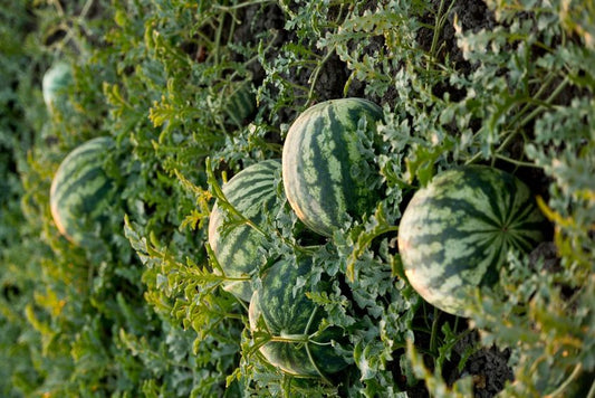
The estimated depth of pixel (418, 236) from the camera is 1.61 metres.
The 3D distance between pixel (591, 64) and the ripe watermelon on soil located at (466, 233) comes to 0.31 metres.
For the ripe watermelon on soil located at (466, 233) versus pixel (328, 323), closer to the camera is the ripe watermelon on soil located at (466, 233).
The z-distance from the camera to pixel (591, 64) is 1.46 metres.
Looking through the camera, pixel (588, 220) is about 1.40 metres away.
